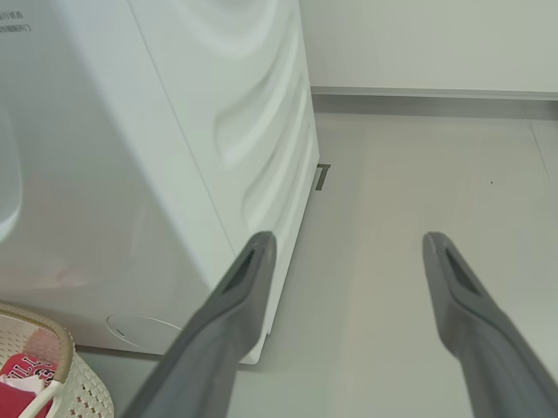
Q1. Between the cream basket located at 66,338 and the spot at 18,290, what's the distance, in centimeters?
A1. 8.2

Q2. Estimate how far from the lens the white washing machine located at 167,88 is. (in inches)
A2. 11.2

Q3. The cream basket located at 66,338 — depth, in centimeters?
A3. 41.2

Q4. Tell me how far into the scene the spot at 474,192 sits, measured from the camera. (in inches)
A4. 26.5

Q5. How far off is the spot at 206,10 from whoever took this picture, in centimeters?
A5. 33.4

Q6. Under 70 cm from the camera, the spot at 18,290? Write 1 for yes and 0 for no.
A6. 1

